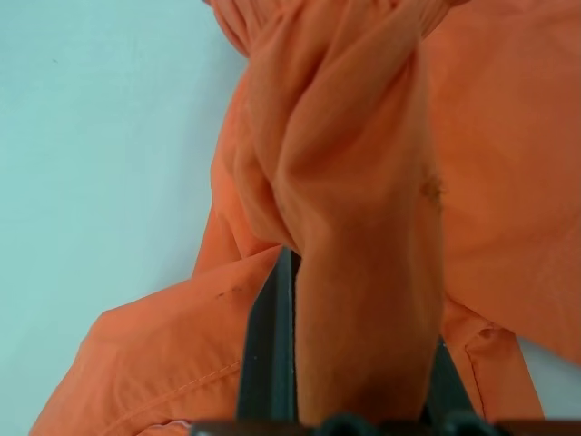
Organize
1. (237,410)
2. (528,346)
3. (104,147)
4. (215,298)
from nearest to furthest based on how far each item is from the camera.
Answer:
(237,410), (215,298), (528,346), (104,147)

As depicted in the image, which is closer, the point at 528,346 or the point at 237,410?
the point at 237,410

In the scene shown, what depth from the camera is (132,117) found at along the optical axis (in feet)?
0.798

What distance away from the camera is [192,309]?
0.099m

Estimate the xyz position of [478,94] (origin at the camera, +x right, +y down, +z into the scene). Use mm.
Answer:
(85, -54, 160)

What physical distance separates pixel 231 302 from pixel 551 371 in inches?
5.42

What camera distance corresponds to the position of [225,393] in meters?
0.087

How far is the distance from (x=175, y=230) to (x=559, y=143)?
19.8 cm

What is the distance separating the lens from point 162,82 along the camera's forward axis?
0.809 ft

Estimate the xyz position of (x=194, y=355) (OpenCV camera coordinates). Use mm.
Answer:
(-25, 37, 94)

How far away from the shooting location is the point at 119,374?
0.327ft

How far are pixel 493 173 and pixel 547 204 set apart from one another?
26 mm

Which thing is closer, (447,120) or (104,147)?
(447,120)

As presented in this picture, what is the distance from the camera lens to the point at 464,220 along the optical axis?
15.4 centimetres

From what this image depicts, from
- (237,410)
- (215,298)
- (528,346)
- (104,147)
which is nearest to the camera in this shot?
(237,410)

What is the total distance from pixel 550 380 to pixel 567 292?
36 mm

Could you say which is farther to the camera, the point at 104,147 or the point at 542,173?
the point at 104,147

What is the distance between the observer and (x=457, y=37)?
15.9 cm

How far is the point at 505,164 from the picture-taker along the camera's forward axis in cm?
15.9

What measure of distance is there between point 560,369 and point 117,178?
25.3 cm

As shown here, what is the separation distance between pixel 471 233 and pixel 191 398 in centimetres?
12.7

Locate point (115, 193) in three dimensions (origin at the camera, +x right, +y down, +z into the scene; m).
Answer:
(-0.111, -0.014, 0.228)

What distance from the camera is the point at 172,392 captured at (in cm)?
9.3
